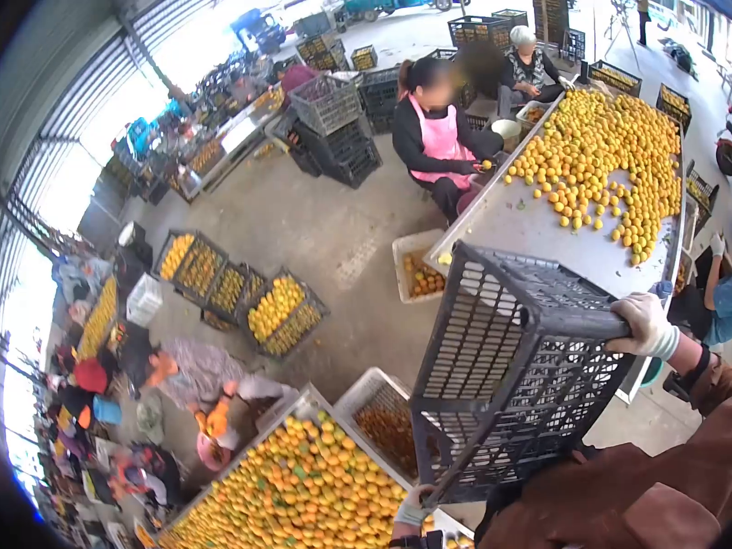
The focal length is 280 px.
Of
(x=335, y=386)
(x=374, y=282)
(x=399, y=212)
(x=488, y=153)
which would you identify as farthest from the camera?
(x=399, y=212)

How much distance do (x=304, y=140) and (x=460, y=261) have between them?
6.397ft

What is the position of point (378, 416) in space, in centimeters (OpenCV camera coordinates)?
(5.0, 70.4, 127.0)

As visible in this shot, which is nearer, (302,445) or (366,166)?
(302,445)

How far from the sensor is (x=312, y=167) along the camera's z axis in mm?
2190

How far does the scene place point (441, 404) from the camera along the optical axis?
2.325ft

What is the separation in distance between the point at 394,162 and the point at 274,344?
61.50 inches

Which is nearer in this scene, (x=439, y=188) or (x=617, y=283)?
(x=617, y=283)

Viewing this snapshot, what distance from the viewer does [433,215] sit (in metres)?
1.724

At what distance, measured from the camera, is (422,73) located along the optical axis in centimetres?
97.3

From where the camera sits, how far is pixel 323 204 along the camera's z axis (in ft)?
6.781

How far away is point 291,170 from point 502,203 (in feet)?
6.063

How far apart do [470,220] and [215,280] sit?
4.555 feet

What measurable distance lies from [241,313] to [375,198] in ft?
3.918

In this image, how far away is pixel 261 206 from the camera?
7.636 ft

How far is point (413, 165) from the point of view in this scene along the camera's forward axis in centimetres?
130.2

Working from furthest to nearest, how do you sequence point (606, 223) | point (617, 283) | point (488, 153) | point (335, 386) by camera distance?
point (335, 386), point (488, 153), point (606, 223), point (617, 283)

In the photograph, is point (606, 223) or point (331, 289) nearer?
point (606, 223)

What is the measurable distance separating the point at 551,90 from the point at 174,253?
9.152 ft

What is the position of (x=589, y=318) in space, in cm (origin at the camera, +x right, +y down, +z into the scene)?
(27.5, 5.9, 26.5)

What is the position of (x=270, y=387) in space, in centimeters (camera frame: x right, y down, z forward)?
(-47.2, 55.1, 124.1)

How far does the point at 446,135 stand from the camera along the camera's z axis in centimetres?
120.2

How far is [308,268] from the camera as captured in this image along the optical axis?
6.222 feet
